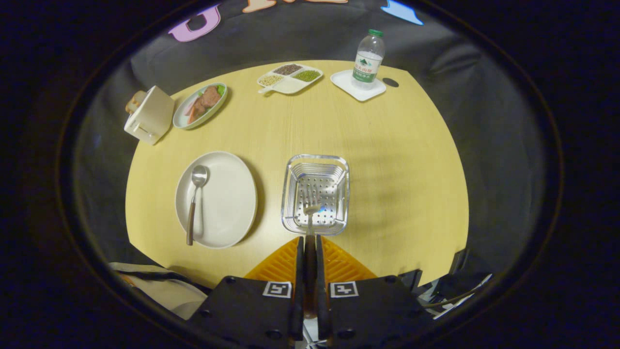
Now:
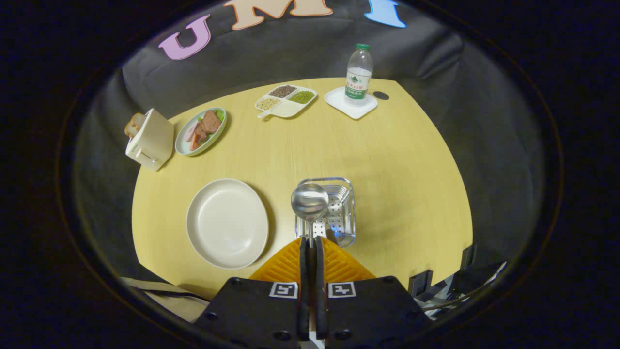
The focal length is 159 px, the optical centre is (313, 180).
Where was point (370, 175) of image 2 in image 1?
[370, 160]
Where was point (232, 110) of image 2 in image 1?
[234, 86]
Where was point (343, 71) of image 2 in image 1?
[353, 54]
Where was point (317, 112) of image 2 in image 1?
[321, 91]
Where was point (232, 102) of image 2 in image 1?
[235, 78]
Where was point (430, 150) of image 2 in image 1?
[436, 142]
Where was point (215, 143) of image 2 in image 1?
[213, 117]
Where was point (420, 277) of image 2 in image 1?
[408, 276]
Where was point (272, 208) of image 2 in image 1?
[263, 184]
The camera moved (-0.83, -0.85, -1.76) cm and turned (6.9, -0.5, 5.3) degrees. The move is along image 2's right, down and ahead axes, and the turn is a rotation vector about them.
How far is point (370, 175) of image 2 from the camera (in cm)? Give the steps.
Same point in image 1: (370, 160)
Lens distortion: small
Corrected for the turn = (370, 160) rotated by (-6.9, 0.5, -5.3) degrees = (370, 174)
Shift in y = 174 − 175 = -1 px, too small to triangulate
Depth ≈ 30.6 cm
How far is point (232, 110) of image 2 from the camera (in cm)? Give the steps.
Same point in image 1: (234, 86)
Lens distortion: too large to triangulate
Depth ≈ 44.1 cm
